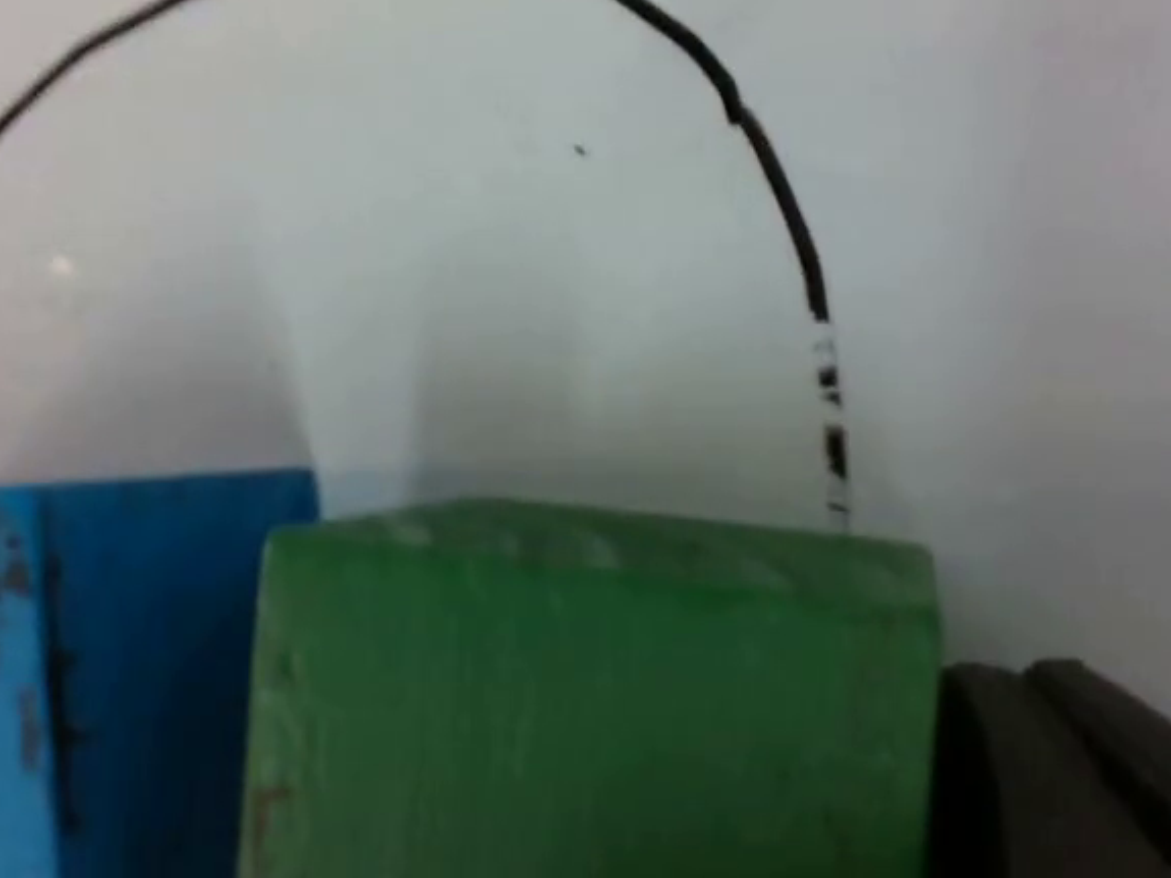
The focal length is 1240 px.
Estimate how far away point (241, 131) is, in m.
0.148
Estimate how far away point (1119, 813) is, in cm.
9.1
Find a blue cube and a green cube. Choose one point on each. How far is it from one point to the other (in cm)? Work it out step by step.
Blue cube: pixel (96, 675), depth ≈ 10.2 cm
Green cube: pixel (593, 705), depth ≈ 9.0 cm
Offset across the image ≈ 4.0 cm
Depth offset = 10.2 - 9.0 = 1.2 cm
Straight-line distance = sqrt(offset across the image^2 + depth offset^2) = sqrt(4.0^2 + 1.2^2) = 4.2 cm
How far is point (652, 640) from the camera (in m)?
0.090
